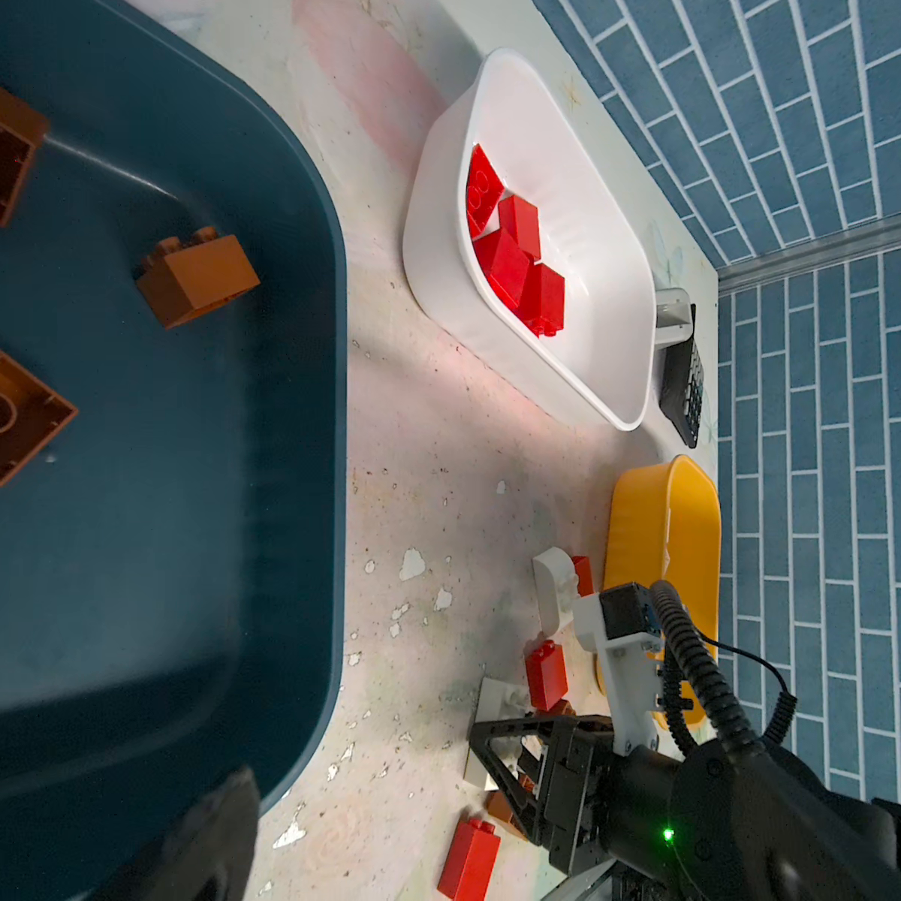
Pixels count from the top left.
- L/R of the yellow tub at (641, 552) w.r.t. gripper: Right.
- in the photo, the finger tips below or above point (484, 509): Below.
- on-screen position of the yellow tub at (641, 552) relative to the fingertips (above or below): Above.
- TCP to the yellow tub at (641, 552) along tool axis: 13 inches.
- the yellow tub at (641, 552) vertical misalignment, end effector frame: Down: 7 inches.
